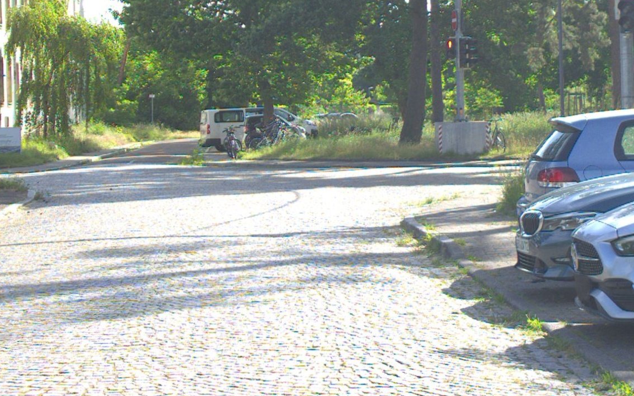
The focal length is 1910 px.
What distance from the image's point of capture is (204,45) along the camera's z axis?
73360mm

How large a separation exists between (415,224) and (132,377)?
1561 centimetres

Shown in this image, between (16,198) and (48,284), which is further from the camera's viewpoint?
(16,198)

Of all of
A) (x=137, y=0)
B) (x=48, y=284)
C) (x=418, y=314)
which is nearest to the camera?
(x=418, y=314)

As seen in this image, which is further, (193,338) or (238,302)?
(238,302)

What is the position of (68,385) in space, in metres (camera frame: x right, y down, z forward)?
(-1.38, 1.03, 10.60)

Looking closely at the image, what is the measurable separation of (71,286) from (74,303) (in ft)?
5.95

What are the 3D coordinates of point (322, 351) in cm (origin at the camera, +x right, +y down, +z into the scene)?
(3, 96, 1213)

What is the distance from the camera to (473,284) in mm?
17420

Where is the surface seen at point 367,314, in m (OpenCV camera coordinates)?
(0.38, 0.87, 14.48)

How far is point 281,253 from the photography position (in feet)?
67.5

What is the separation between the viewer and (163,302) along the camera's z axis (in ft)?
50.4

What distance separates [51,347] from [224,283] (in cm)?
446

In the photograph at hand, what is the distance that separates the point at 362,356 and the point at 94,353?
178 centimetres

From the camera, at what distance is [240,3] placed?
248ft

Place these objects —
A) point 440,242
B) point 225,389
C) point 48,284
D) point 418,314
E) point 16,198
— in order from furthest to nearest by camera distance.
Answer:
point 16,198 > point 440,242 > point 48,284 > point 418,314 > point 225,389

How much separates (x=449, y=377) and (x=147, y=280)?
6.86m

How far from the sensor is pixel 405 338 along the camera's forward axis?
42.4ft

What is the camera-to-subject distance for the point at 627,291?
1250 centimetres

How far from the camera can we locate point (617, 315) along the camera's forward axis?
1263 centimetres

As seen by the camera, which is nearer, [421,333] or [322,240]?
[421,333]

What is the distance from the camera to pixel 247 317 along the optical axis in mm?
14198

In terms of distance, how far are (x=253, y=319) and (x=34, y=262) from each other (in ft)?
22.0
